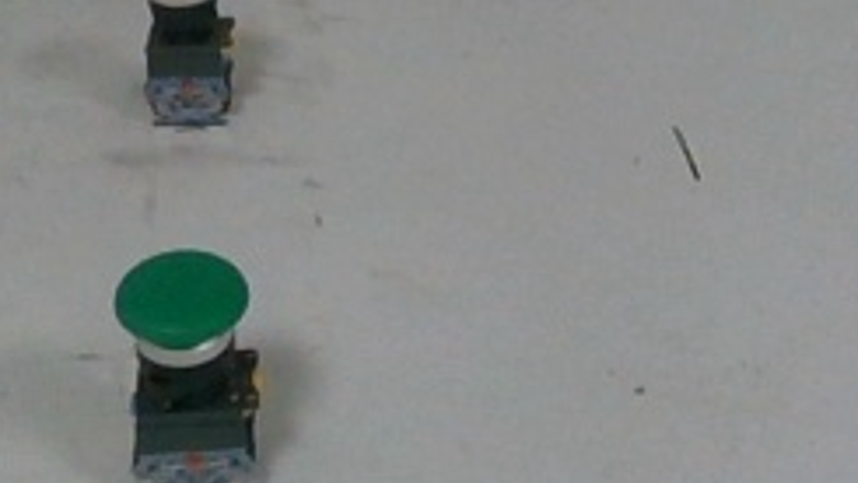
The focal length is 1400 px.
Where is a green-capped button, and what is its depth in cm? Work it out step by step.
Location: (180, 295)
Endpoints: (122, 327), (238, 270)
Apparent size = sqrt((238 - 122)^2 + (327 - 270)^2) = 129 px
Physical size ≈ 3.7 cm
Distance = focal length * physical size / apparent size = 1400 * 3.7 / 129 = 40.2 cm
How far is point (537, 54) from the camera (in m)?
0.66
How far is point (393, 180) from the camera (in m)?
0.57
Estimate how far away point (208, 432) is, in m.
0.41
